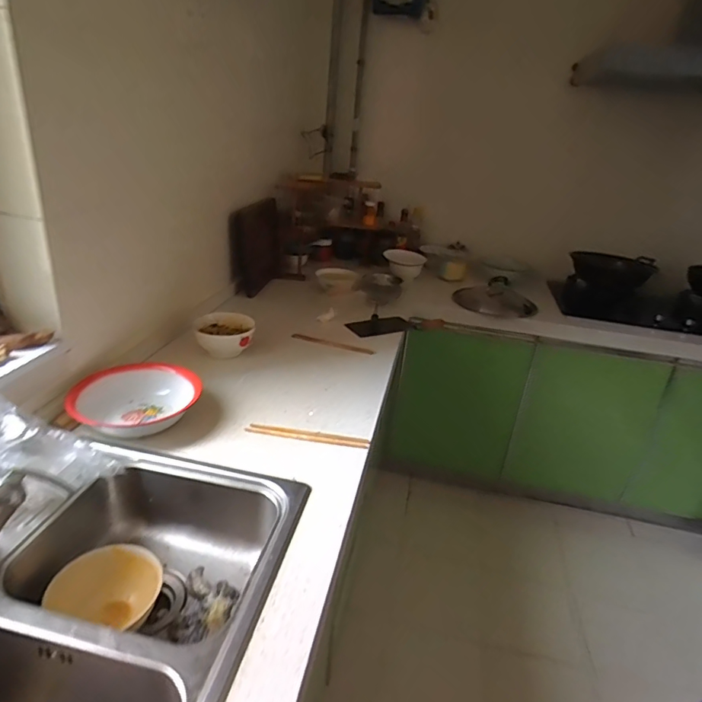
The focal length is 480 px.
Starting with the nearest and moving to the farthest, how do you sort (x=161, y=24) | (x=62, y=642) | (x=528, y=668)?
(x=62, y=642)
(x=528, y=668)
(x=161, y=24)

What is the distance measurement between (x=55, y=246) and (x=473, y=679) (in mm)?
1712

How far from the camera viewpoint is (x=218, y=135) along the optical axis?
1719 millimetres

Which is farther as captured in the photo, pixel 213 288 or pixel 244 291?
pixel 213 288

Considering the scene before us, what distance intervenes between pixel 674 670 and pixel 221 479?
4.488ft

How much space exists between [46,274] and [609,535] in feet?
6.002

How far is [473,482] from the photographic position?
6.160 ft

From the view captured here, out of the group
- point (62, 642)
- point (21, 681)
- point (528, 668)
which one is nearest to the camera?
point (62, 642)

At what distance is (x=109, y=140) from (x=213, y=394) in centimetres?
106.3

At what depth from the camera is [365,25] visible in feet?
5.219

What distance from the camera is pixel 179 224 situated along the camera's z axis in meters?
1.723

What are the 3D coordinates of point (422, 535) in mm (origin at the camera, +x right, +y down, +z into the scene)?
(246, 637, 1656)

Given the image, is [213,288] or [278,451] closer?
[278,451]

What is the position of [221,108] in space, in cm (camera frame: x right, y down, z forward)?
(-45.6, -85.7, 169.5)

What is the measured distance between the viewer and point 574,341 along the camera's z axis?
1482 millimetres

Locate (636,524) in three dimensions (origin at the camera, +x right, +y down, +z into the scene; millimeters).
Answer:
(1006, 610, 1689)

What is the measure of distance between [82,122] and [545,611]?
2081mm

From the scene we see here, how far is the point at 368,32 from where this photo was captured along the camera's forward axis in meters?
1.609

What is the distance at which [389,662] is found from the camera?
129.1 centimetres

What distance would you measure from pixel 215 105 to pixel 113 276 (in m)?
0.696

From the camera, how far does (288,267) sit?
1.701 metres

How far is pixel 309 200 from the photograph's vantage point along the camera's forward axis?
1.746 metres
